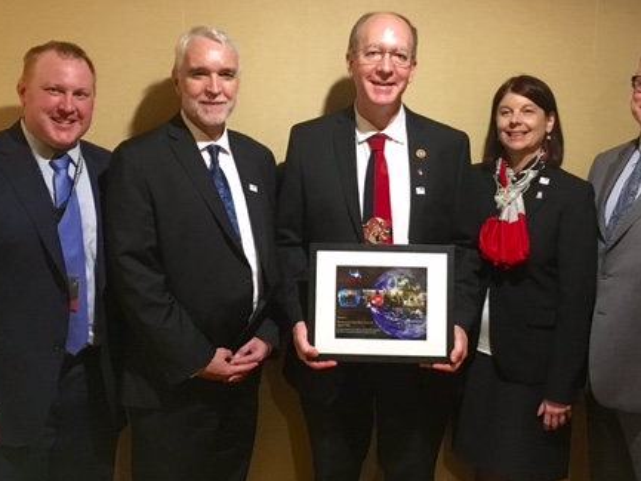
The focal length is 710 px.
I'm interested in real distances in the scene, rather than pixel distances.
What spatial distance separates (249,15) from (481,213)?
40.6 inches

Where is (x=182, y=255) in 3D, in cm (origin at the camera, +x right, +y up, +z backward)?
(-39, -4, -205)

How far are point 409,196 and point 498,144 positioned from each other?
0.43m

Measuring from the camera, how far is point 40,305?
1.94 metres

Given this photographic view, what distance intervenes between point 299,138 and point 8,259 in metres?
0.88

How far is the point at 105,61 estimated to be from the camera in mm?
2366

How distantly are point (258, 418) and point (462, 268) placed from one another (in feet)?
3.21

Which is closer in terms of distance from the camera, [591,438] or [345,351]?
[345,351]

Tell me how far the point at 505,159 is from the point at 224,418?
123cm

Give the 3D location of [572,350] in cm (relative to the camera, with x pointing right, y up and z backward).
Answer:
(77, -33, -214)

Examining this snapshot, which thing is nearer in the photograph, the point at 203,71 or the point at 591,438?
the point at 203,71

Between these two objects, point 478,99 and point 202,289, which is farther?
point 478,99

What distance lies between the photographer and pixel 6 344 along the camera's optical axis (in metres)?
1.95

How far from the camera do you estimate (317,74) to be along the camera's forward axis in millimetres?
2456

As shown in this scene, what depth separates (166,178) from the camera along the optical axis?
6.66ft

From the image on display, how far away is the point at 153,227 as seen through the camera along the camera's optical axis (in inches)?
79.5

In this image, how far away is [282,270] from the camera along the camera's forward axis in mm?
2188

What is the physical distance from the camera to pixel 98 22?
2.34m

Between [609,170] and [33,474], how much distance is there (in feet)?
6.58

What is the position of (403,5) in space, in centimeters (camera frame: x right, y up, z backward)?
(29, 83, -245)

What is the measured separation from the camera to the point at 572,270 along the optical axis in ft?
6.98
